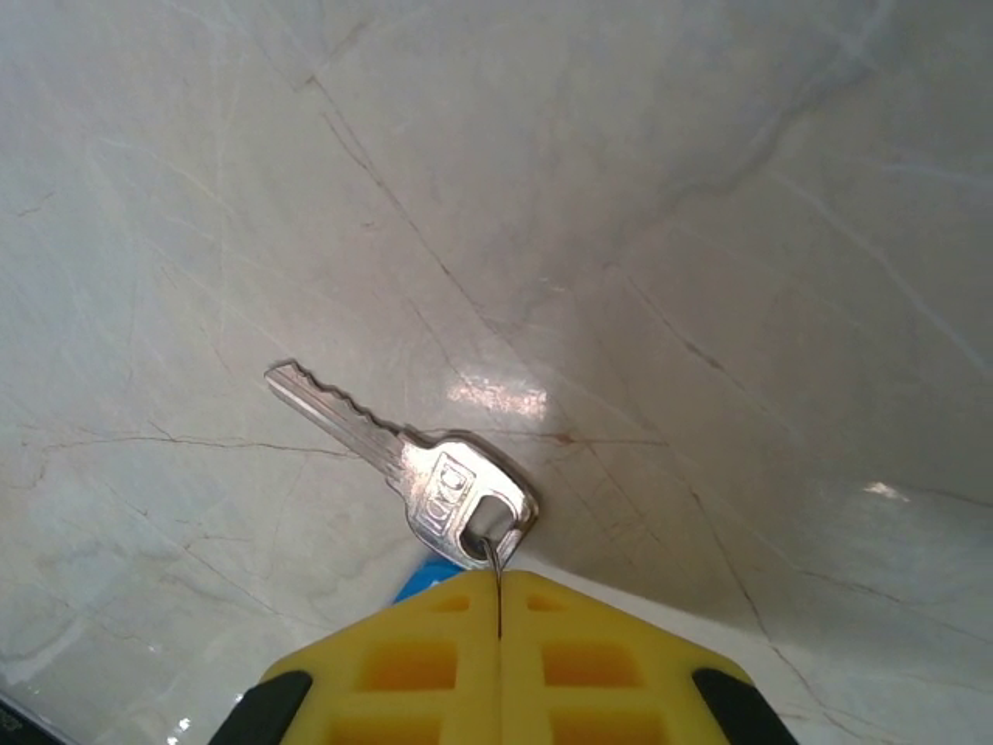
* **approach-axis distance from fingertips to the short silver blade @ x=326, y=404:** 0.025 metres
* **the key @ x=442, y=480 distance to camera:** 0.099 metres
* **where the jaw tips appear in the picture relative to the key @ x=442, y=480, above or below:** below
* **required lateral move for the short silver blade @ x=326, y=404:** left
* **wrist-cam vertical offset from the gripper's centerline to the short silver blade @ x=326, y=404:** 0.021 metres up
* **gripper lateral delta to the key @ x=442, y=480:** 0.009 metres left
